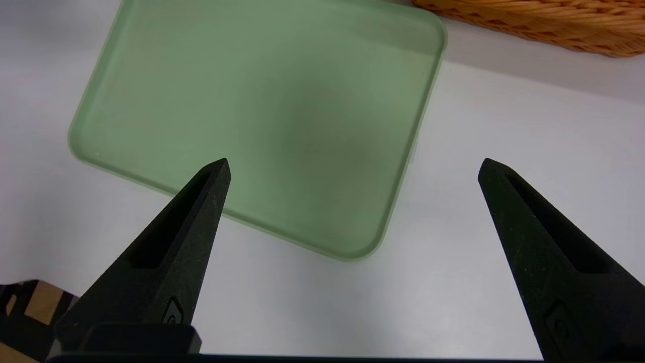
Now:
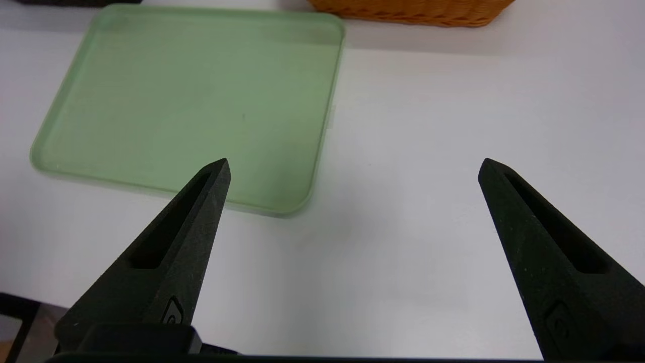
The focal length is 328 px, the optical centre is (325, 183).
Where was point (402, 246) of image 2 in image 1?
[475, 322]
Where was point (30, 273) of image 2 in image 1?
[71, 272]
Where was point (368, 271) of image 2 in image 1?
[433, 343]
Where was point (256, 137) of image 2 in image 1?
[321, 161]
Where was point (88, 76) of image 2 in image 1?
[130, 49]
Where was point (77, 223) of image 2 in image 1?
[118, 226]
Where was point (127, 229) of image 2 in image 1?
hidden
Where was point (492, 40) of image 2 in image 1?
[636, 78]
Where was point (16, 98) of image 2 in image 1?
[50, 63]
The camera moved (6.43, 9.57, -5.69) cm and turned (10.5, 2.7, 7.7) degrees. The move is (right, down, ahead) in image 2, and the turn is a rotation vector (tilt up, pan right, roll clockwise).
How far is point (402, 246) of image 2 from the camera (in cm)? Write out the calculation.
In image 1: (475, 322)
Lens distortion: small
Corrected for the turn = (475, 322) rotated by (-10.5, -2.7, -7.7) degrees = (492, 372)
Shift in y = 372 - 246 = 126 px
Pixels from centre = 372 - 183 = 189 px
Depth = (focal length * move down - pixels from centre * move ahead) / shift = (328 * 9.57 - 189 * (-5.69)) / 126 = (3138.96 - (-1075.41)) / 126 = 4214.37 / 126 = 33.4 cm
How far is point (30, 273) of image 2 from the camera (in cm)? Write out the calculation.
In image 1: (71, 272)
Lens distortion: small
Corrected for the turn = (71, 272) rotated by (-10.5, -2.7, -7.7) degrees = (43, 386)
Shift in y = 386 - 273 = 113 px
Pixels from centre = 386 - 183 = 203 px
Depth = (focal length * move down - pixels from centre * move ahead) / shift = (328 * 9.57 - 203 * (-5.69)) / 113 = (3138.96 - (-1155.07)) / 113 = 4294.03 / 113 = 38.0 cm
